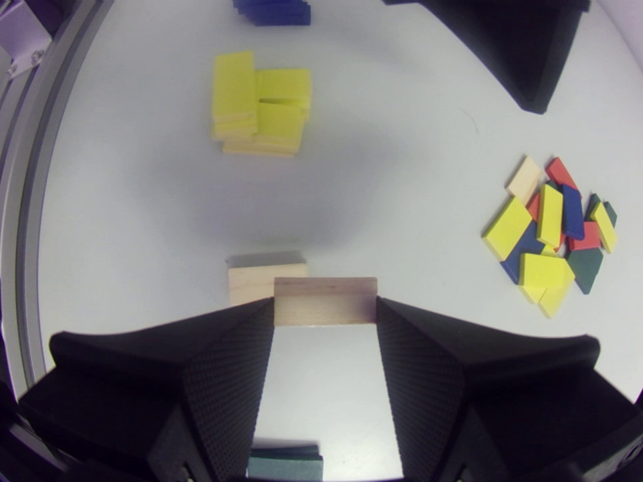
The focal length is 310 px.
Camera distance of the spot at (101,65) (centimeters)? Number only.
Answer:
17.2
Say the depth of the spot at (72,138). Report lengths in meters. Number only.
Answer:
0.162
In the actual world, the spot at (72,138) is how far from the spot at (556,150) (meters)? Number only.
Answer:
0.385
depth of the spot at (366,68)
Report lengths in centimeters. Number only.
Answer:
18.6
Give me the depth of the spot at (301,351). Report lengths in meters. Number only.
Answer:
0.157
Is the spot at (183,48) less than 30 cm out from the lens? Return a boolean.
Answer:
True
